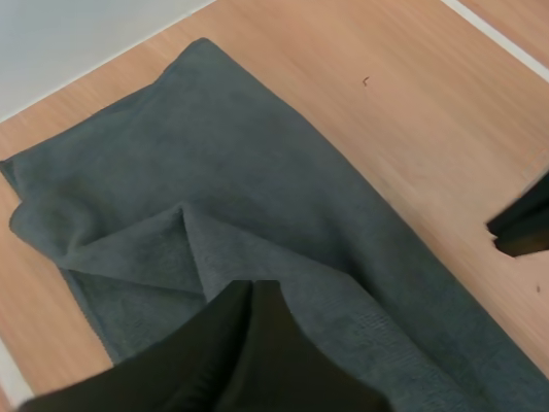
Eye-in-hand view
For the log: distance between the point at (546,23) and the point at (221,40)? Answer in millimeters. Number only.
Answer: 293
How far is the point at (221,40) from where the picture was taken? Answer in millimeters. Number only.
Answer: 335
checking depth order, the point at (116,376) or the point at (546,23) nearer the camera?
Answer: point at (116,376)
